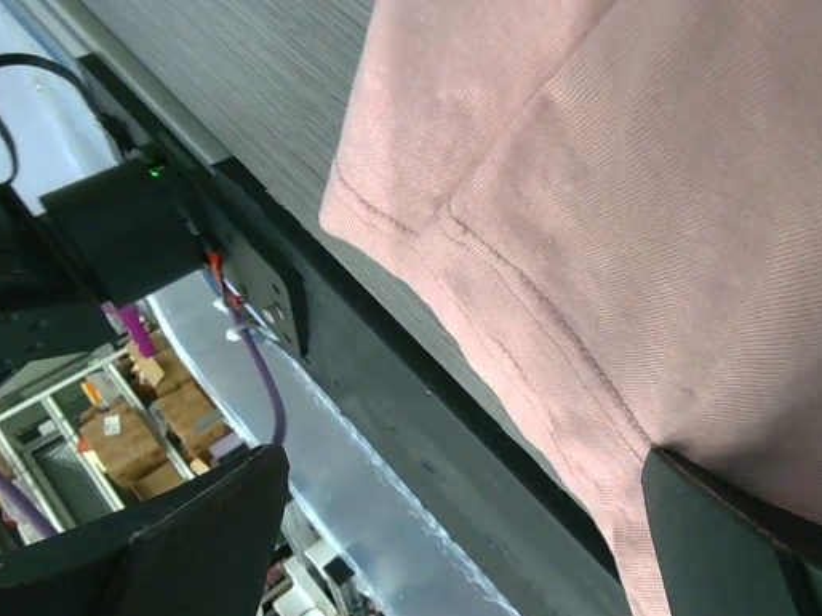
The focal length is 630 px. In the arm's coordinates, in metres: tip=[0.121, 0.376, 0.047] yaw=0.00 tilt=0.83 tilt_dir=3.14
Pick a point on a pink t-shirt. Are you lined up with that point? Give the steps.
Pink t-shirt: pixel (686, 223)
Going straight down, the gripper lands at: (535, 404)
Gap right in the image ≈ 0.020 m
Gap up in the image ≈ 0.060 m
Image right, in the arm's axes = (cos(yaw), sin(yaw)) = (cos(0.00), sin(0.00)) = (1.000, 0.000)
Image up, in the arm's axes = (-sin(yaw), cos(yaw)) = (0.000, 1.000)
Move = gap right * image right + gap up * image up = 0.020 * (1.000, 0.000) + 0.060 * (0.000, 1.000) = (0.020, 0.060) m
Goal = tip + move = (0.121, 0.376) + (0.020, 0.060) = (0.141, 0.436) m
Distance to move = sqrt(0.020^2 + 0.060^2) = 0.063 m
Lined up (within 0.02 m)? 0.063 >= 0.02, so no
